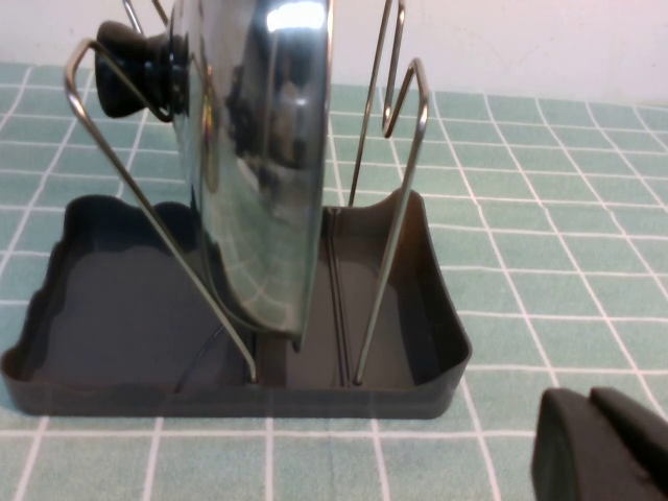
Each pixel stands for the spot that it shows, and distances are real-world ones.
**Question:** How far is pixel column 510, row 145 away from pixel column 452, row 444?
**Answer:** Just about 32.5 cm.

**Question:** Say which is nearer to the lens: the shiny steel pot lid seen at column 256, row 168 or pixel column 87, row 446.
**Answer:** The shiny steel pot lid seen at column 256, row 168, by the look of it.

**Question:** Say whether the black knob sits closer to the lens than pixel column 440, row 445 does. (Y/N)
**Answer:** Y

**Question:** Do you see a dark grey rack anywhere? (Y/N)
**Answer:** Y

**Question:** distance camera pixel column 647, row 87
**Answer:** 64.7 cm or so.

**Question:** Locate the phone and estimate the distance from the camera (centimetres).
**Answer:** I can't answer that: there isn't a phone in the photo.

